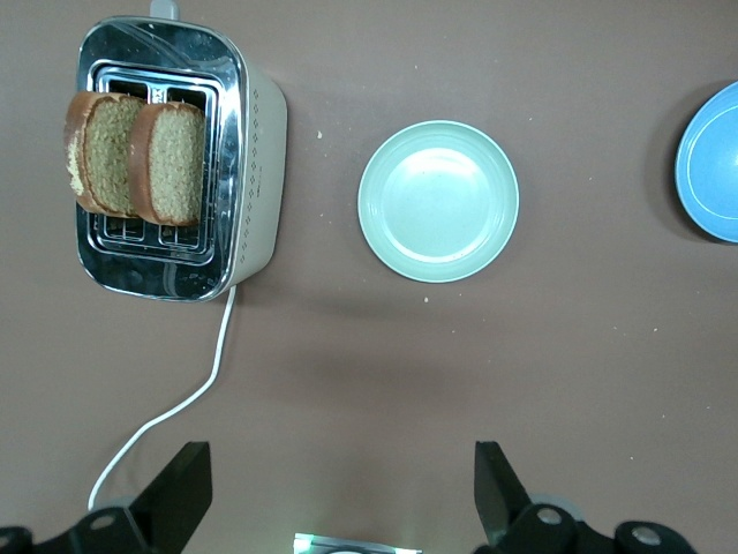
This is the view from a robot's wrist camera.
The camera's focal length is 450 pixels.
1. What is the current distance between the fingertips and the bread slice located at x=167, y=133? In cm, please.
32.1
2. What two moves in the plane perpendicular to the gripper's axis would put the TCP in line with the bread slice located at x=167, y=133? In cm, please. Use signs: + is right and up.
[-16.1, 16.8]
